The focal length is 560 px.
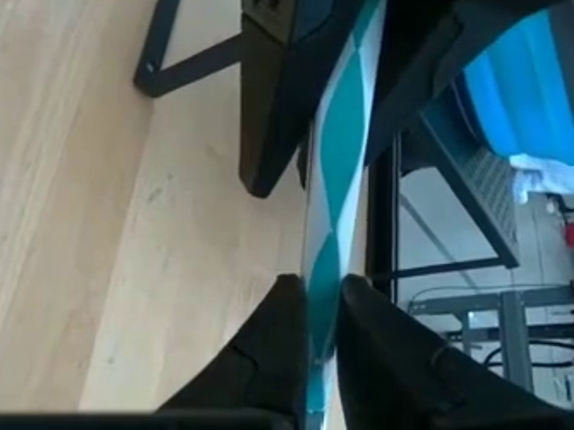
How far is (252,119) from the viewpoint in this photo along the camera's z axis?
116 mm

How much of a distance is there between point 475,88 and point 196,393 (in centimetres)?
34.2

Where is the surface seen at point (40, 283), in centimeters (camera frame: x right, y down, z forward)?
(-11.2, 3.1, 24.6)

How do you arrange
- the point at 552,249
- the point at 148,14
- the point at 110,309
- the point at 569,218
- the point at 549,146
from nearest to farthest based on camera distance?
the point at 110,309 → the point at 148,14 → the point at 549,146 → the point at 552,249 → the point at 569,218

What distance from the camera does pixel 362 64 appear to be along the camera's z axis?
0.100m

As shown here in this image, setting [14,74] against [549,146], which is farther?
[549,146]

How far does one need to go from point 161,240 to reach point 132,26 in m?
0.128

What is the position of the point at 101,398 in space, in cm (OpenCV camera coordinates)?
(-8.9, 8.8, 26.4)

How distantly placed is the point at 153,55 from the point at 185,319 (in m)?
0.157

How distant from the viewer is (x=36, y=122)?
0.843ft

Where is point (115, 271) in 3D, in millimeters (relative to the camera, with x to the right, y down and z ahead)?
(-89, 29, 284)

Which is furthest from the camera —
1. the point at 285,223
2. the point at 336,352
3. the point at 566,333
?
the point at 566,333

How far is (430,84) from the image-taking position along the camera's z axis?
0.120 meters

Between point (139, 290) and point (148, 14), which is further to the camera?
point (148, 14)

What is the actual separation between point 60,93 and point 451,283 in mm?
2829

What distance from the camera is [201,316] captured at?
33.3 centimetres

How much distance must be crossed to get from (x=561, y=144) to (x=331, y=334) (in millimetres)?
315

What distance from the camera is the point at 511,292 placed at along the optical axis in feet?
8.559

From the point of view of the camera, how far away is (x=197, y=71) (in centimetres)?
29.5

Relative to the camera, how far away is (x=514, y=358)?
8.198 ft

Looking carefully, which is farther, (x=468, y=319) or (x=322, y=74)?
(x=468, y=319)

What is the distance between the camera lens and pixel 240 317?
36.6 cm

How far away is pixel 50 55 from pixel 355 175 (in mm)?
225
